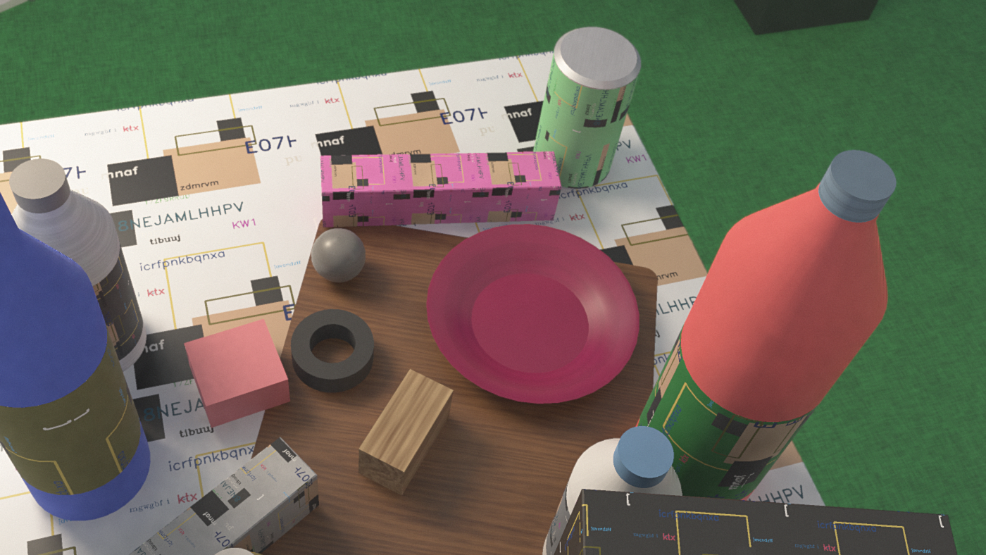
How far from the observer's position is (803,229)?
49.5 centimetres

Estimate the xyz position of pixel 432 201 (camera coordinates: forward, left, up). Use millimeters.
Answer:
(804, 46, 58)

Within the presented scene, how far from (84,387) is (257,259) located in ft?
0.818

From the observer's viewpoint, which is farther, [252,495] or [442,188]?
[442,188]

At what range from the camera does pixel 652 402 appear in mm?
657

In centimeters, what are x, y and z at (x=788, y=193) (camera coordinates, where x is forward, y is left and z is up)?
(203.3, -57.2, 16.3)

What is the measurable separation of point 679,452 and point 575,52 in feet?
1.029

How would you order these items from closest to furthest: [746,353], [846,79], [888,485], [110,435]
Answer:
[746,353] < [110,435] < [888,485] < [846,79]

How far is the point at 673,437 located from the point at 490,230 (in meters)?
0.242

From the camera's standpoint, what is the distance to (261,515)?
0.626 metres

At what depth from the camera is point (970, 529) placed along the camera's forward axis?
165.9cm

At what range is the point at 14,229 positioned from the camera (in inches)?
18.99

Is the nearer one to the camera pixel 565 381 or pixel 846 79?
pixel 565 381

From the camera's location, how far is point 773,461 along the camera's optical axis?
63.8cm

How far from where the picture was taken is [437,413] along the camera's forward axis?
691 millimetres

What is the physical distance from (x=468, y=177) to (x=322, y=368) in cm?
18.9

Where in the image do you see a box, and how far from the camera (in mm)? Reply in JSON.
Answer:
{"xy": [439, 188], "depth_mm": 794}

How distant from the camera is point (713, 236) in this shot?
1950mm
